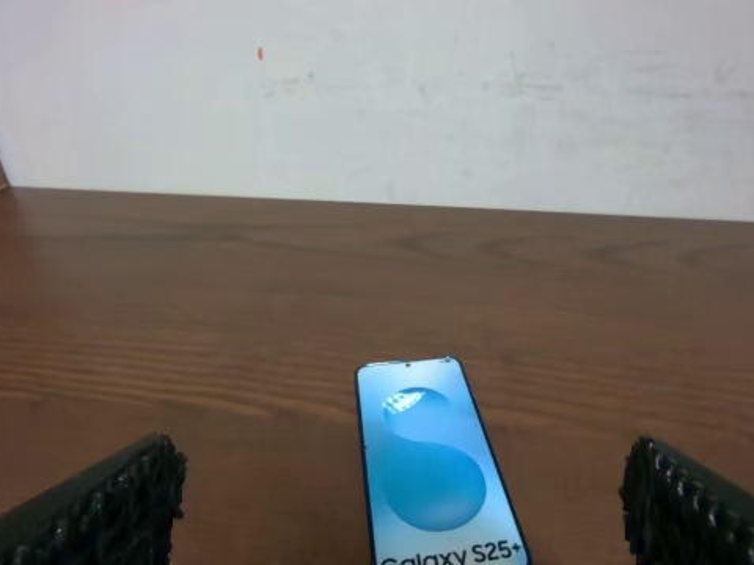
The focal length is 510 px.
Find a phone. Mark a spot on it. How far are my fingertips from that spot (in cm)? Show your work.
Where the fingertips would meet: pixel (402, 463), depth ≈ 9.5 cm
Phone: pixel (443, 523), depth ≈ 25.6 cm
Forward = object depth - fingertip depth = 25.6 - 9.5 = 16.1 cm
Right of the fingertips ≈ 1.9 cm
Down from the fingertips ≈ 8.7 cm
Straight-line distance = √(forward² + right² + down²) = √(16.1² + 1.9² + 8.7²) = 18.4 cm
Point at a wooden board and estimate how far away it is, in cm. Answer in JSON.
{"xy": [123, 314], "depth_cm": 41.5}
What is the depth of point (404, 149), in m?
0.583
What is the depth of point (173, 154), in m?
0.607
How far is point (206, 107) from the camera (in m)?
0.577
